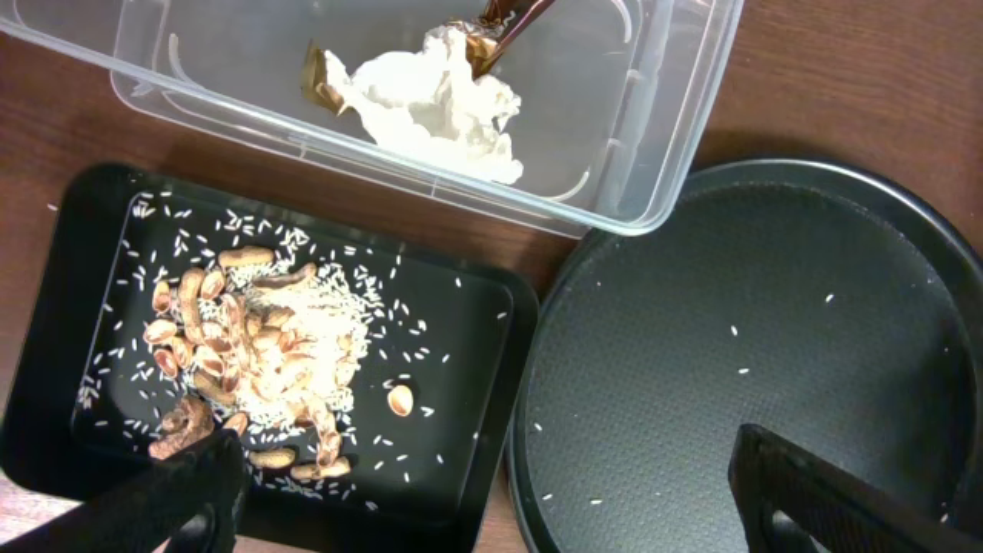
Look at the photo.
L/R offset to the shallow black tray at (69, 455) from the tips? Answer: Left by 0.259 m
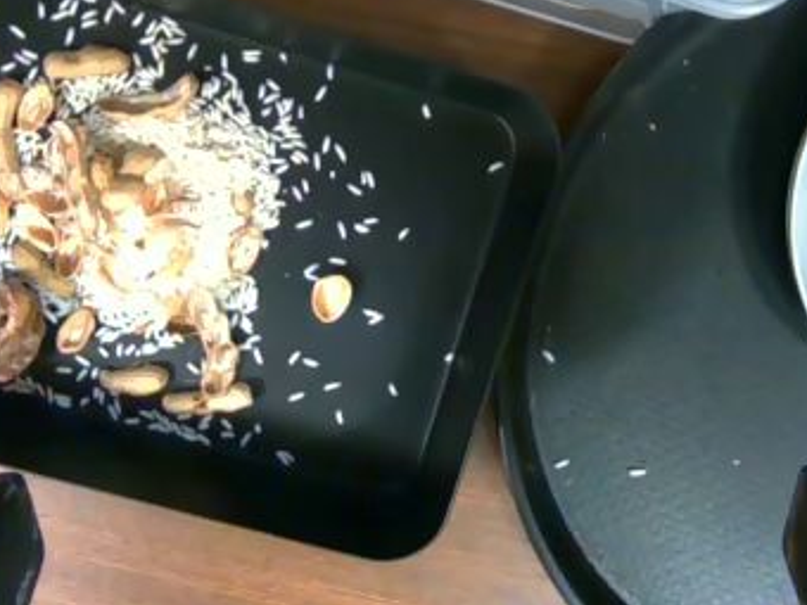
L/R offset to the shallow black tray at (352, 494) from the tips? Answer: Left by 0.029 m
